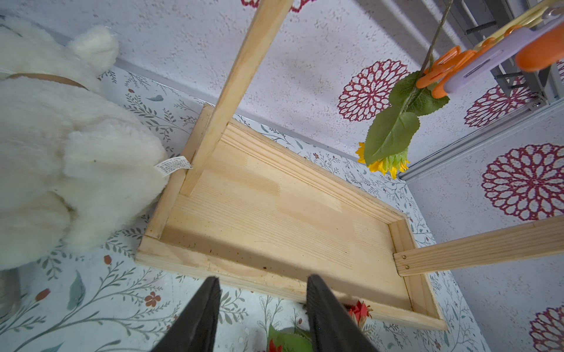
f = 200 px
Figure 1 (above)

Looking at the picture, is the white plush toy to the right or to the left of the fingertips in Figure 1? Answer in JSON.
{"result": "left"}

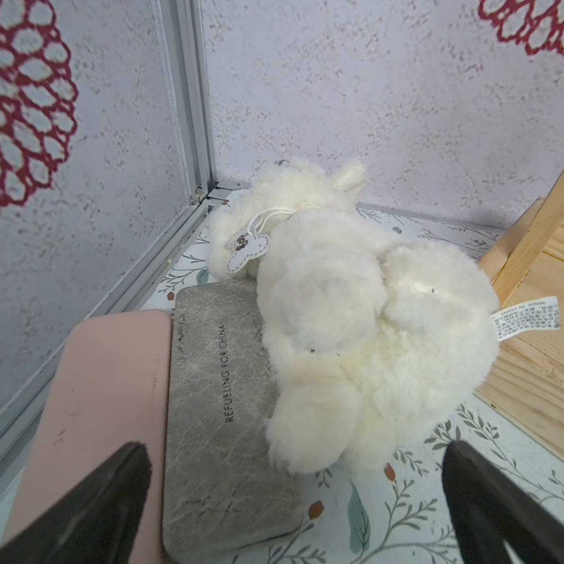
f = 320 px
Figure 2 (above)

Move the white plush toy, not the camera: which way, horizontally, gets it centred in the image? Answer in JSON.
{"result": "left"}

